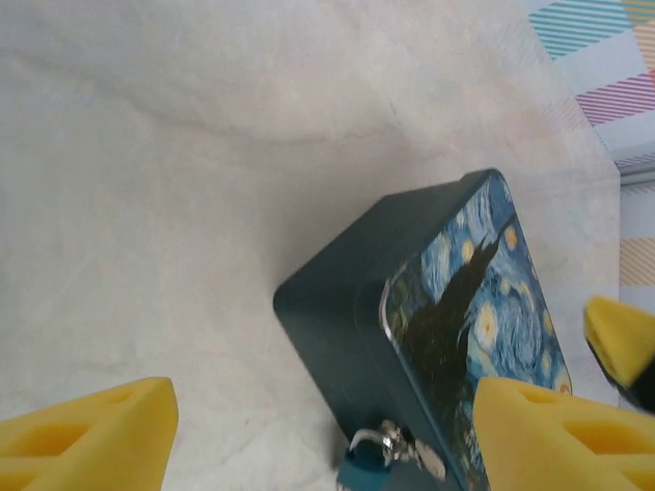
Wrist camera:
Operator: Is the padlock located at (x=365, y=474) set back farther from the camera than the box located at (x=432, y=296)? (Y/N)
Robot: Y
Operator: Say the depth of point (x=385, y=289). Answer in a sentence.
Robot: The distance between the lens and point (x=385, y=289) is 6.1 inches.
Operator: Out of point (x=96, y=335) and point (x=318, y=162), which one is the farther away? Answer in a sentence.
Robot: In this photo, of point (x=96, y=335) and point (x=318, y=162), the more distant one is point (x=318, y=162).
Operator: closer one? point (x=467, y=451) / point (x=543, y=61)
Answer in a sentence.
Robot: Point (x=467, y=451) and point (x=543, y=61) differ in depth, and the closer of them is point (x=467, y=451).
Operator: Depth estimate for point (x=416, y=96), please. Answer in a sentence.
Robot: Relative to the camera, point (x=416, y=96) sits at a depth of 12.1 inches.
